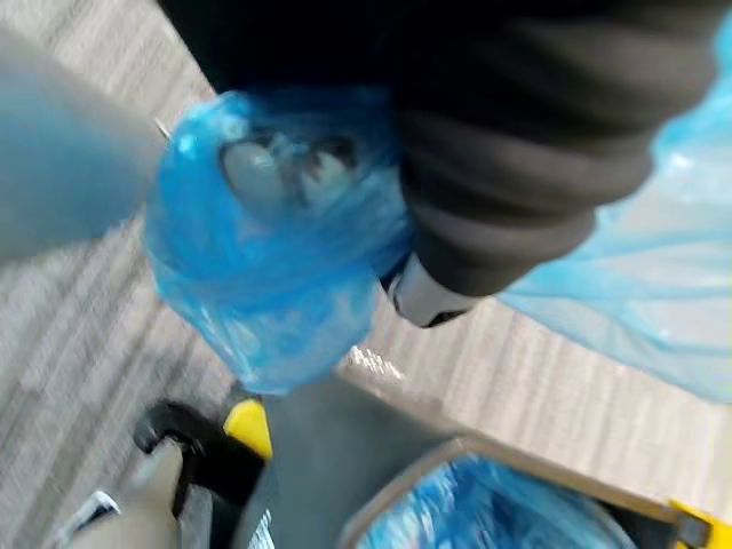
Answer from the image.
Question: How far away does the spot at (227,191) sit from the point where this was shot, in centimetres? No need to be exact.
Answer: The camera is 9 centimetres from the spot at (227,191).

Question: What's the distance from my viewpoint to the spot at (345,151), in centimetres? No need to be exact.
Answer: Roughly 8 centimetres from the viewpoint.

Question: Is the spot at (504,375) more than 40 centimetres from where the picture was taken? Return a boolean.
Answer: true

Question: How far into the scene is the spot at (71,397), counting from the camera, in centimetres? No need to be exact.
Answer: I'd estimate 43 centimetres.

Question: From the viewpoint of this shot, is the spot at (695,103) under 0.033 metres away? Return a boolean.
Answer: false

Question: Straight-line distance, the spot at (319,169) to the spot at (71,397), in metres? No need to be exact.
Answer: About 0.54 metres, straight-line.

